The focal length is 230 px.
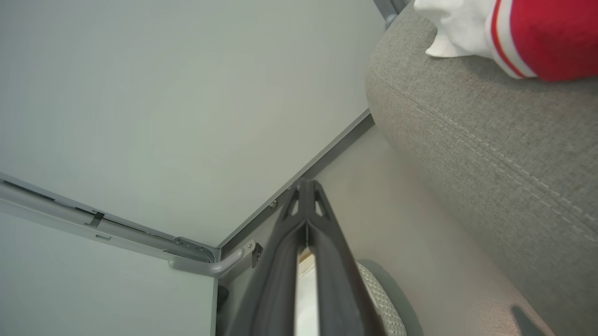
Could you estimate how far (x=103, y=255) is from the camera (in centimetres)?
60.3

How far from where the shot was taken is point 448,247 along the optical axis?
43.4 cm

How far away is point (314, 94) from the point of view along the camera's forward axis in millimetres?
628

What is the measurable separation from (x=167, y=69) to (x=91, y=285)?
56.0cm

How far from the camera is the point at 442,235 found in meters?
0.451

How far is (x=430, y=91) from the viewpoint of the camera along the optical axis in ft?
0.722

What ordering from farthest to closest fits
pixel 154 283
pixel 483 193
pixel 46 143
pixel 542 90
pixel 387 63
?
pixel 154 283 > pixel 46 143 > pixel 387 63 > pixel 483 193 > pixel 542 90

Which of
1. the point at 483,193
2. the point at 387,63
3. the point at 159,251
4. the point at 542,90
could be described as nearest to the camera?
the point at 542,90

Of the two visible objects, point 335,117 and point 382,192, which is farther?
point 335,117

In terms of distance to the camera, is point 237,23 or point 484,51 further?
point 237,23

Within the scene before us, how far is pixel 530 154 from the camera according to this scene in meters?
0.141

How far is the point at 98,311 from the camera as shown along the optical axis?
520 millimetres

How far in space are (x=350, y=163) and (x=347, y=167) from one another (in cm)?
1.7

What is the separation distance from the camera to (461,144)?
0.618 feet

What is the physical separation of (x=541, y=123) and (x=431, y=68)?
0.113 m

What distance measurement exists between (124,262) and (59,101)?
44.4 centimetres

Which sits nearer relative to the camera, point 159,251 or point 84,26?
point 84,26

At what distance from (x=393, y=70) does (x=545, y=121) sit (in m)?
0.173

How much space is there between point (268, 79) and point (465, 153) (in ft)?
1.623

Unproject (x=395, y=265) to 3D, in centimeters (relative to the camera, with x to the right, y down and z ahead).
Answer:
(20.9, 21.0, 48.4)

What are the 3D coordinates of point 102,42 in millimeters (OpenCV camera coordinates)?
(-410, -264, 458)

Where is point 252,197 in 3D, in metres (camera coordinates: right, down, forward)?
(-0.160, 0.104, 0.800)

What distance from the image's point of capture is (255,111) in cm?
61.9
